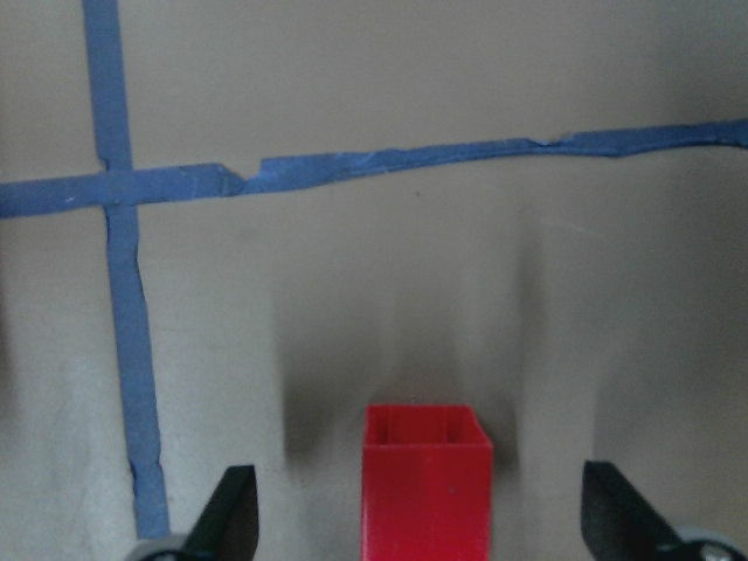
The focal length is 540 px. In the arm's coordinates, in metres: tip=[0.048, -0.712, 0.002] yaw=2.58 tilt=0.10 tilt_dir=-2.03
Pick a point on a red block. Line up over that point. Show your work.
Red block: pixel (427, 479)
Going straight down, the gripper lands at: (417, 480)
Gap right in the image ≈ 0.001 m
Gap up in the image ≈ 0.011 m
Image right, in the arm's axes = (cos(yaw), sin(yaw)) = (cos(2.58), sin(2.58)) = (-0.846, 0.533)
Image up, in the arm's axes = (-sin(yaw), cos(yaw)) = (-0.533, -0.846)
Move = gap right × image right + gap up × image up = 0.001 × (-0.846, 0.533) + 0.011 × (-0.533, -0.846) = (-0.007, -0.009) m
Goal = tip + move = (0.048, -0.712) + (-0.007, -0.009) = (0.041, -0.721) m
Length of the move = √((-0.007)² + (-0.009)²) = 0.011 m
Lined up to begin with (within 0.02 m)? 0.011 < 0.02, so yes
